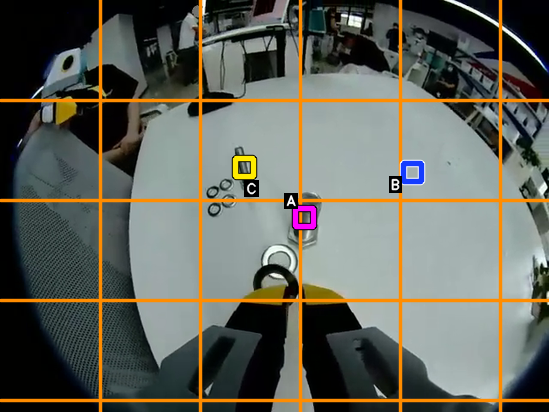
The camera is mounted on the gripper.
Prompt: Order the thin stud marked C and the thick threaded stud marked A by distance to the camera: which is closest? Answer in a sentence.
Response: Between the thin stud marked C and the thick threaded stud marked A, the lens is nearest to the thick threaded stud.

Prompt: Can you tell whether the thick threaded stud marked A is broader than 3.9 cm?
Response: No.

